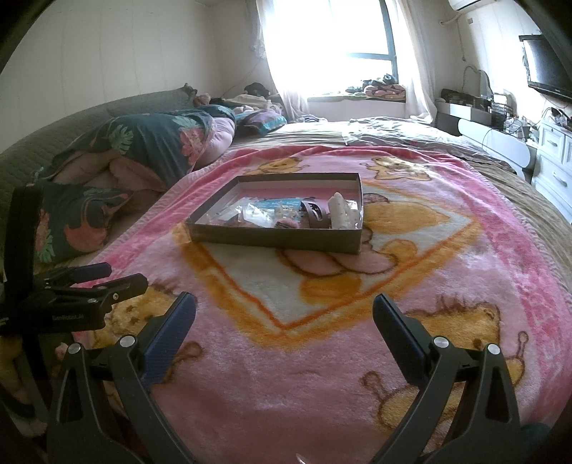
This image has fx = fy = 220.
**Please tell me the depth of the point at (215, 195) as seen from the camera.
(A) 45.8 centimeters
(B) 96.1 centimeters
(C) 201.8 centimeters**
A

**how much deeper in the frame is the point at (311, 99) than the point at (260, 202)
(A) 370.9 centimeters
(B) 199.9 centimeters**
B

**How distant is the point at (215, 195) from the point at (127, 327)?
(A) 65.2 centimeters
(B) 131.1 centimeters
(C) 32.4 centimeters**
C

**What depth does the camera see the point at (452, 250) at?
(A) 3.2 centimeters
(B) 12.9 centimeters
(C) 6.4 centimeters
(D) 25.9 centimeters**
D

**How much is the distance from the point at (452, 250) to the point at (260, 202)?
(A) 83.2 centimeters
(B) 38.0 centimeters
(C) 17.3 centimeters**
B

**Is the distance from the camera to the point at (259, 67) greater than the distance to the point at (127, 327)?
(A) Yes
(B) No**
A

